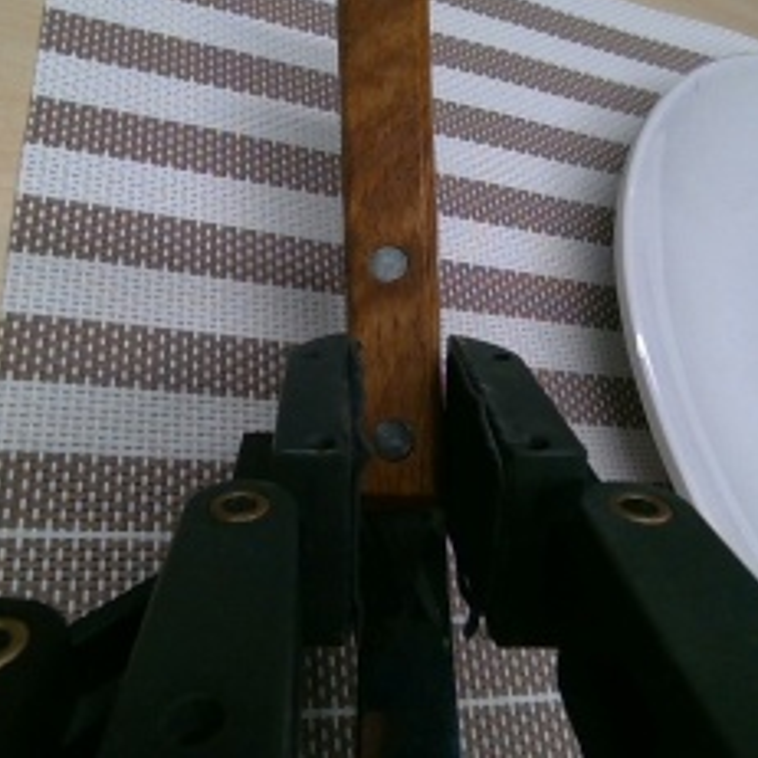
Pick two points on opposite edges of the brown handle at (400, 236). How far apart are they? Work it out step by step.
Actual size ≈ 1.2 cm
Opposite edges: (347, 238), (436, 236)
Size in the image = √((436 - 347)² + (238 - 236)²) = 89 px
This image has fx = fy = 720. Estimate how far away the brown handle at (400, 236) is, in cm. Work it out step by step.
Distance from the camera = focal length · actual size / size in the image = 720 · 1.2 / 89 = 9.7 cm
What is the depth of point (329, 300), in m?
0.134
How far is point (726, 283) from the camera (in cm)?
16.6
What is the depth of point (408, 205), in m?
0.096
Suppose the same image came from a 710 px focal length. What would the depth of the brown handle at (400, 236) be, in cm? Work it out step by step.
Distance from the camera = focal length · actual size / size in the image = 710 · 1.2 / 89 = 9.6 cm
